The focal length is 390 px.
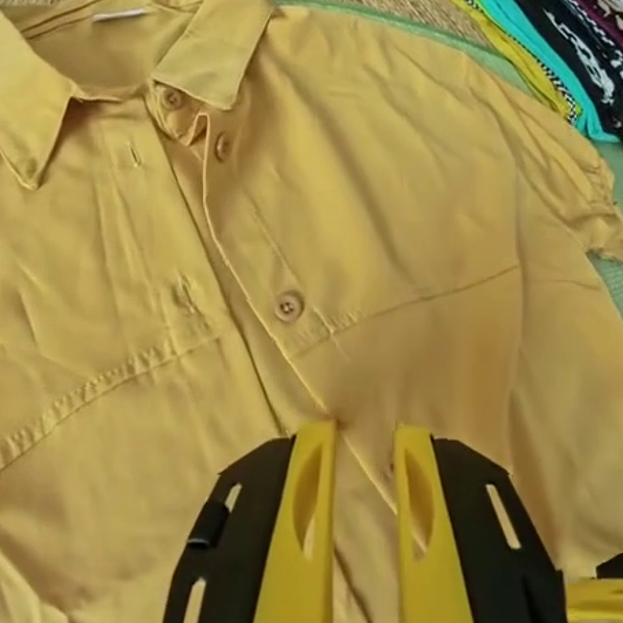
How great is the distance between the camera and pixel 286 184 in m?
0.261

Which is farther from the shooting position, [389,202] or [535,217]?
[535,217]

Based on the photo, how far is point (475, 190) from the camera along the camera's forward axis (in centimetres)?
32.9

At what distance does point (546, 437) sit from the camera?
26.1 cm

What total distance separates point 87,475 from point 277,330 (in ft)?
0.410

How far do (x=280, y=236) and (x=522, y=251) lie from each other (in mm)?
223

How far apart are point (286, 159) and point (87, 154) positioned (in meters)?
0.129

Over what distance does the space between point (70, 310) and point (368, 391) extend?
172 mm

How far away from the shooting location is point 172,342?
196mm

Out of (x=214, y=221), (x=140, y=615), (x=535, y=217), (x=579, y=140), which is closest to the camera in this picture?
(x=140, y=615)

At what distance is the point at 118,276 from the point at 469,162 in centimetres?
31.1

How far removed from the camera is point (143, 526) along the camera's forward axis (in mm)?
156

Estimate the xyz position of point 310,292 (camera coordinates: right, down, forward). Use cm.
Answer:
(-0.1, -1.1, 23.6)

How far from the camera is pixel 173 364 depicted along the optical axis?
0.193 m

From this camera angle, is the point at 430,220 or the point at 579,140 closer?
the point at 430,220

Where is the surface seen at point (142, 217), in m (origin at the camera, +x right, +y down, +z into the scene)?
(-0.096, -0.058, 0.216)

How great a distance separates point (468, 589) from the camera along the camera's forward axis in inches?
2.21

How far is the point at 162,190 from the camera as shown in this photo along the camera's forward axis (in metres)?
0.226

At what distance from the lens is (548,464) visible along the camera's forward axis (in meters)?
0.252

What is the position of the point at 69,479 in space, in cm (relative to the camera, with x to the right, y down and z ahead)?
(-11.8, 6.9, 15.3)

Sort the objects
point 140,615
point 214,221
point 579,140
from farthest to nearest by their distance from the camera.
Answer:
point 579,140 > point 214,221 > point 140,615

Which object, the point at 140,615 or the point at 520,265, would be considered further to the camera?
the point at 520,265

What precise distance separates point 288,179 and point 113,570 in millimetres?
249
